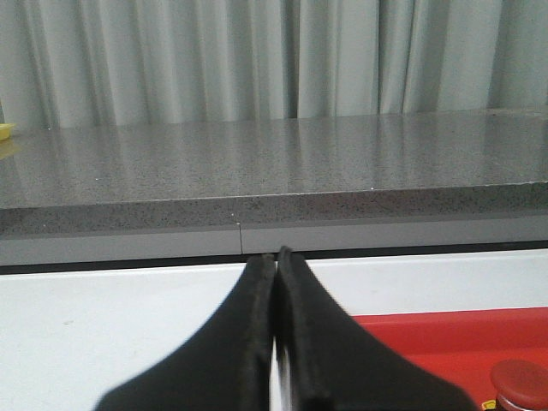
the surface at column 451, row 265 depth ... 54.0 cm
depth to the surface at column 321, row 336 ... 7.6 cm
the surface at column 512, row 93 camera distance ... 118.1 cm
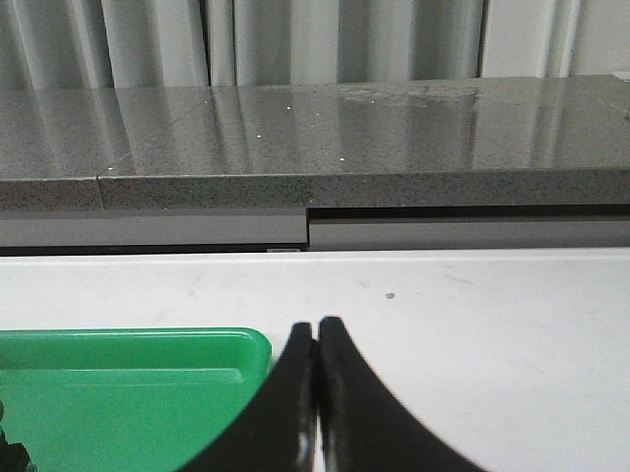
the surface at column 389, row 443 depth ... 6.6 cm
depth to the surface at column 549, row 69 ... 107.1 cm
the surface at column 169, row 374 camera distance ... 38.6 cm
